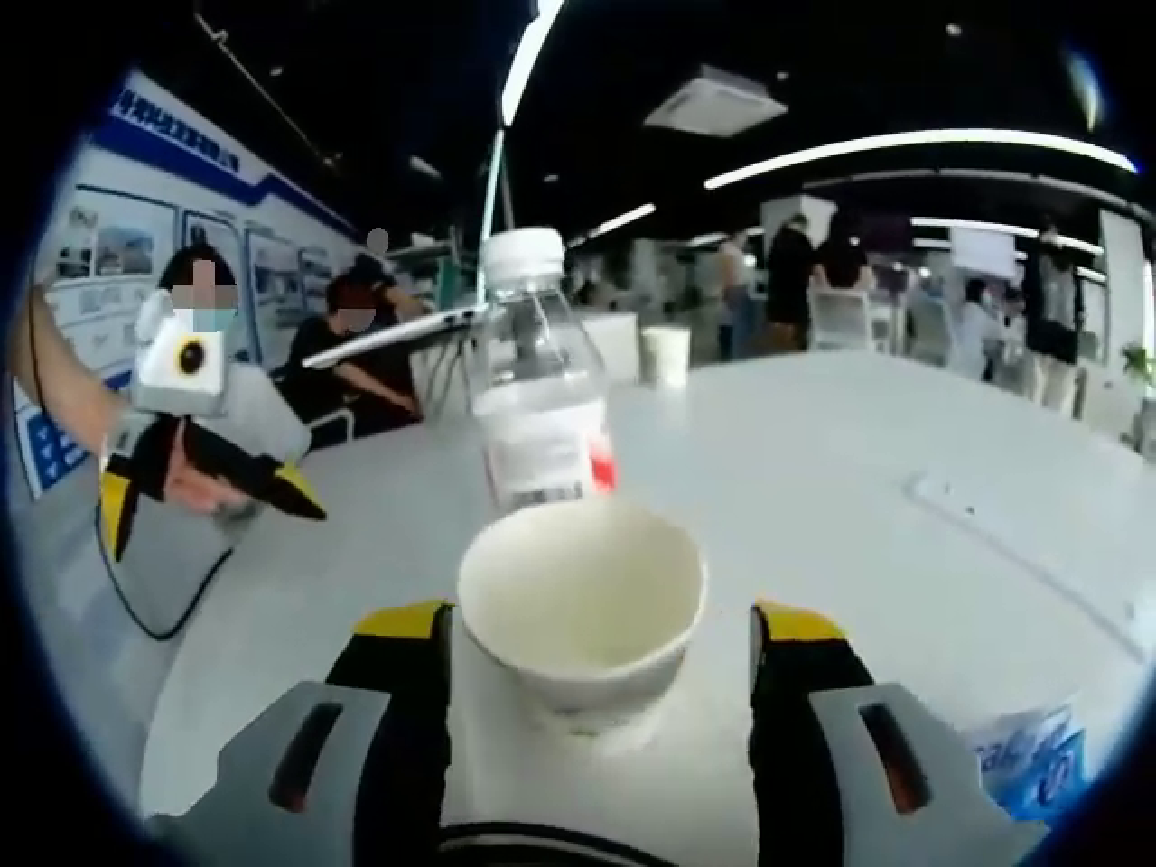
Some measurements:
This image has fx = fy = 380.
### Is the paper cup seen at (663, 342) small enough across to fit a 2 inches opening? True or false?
False.

